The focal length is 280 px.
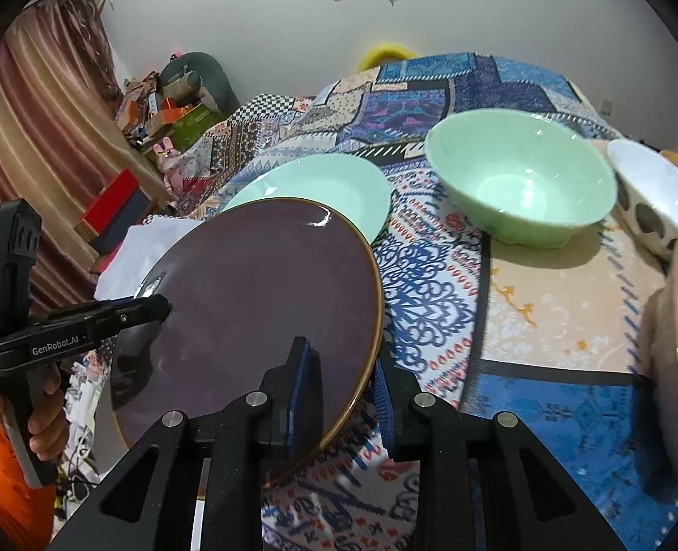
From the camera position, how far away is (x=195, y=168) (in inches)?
31.29

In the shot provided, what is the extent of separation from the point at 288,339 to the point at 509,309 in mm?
118

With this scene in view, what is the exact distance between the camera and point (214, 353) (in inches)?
5.76

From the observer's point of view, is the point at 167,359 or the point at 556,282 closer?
the point at 556,282

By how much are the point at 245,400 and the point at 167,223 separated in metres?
0.69

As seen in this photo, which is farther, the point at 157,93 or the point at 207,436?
the point at 157,93

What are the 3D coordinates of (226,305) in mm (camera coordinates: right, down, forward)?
(-71, 19, 164)

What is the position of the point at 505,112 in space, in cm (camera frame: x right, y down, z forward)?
(14.6, -14.3, 17.8)

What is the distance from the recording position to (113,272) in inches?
22.84

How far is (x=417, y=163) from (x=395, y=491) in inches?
9.97

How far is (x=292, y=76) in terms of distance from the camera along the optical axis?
48.10 inches

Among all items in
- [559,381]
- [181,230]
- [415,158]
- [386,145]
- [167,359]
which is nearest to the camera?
[559,381]

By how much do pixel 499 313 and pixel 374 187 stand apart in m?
0.15

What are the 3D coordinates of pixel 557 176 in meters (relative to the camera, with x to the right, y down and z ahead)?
(0.179, -0.082, 0.163)

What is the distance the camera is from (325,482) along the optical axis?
0.11 m

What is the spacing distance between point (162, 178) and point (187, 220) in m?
1.15

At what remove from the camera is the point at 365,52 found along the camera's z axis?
3.421 ft

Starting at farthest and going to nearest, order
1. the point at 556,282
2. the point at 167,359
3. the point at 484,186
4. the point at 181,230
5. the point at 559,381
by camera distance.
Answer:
the point at 181,230 > the point at 484,186 > the point at 167,359 > the point at 556,282 > the point at 559,381

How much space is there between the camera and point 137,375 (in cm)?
14.2

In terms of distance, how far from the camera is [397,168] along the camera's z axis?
253 mm

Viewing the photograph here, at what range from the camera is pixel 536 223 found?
115 mm

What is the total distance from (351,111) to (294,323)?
0.57 m

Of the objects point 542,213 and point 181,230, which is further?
point 181,230
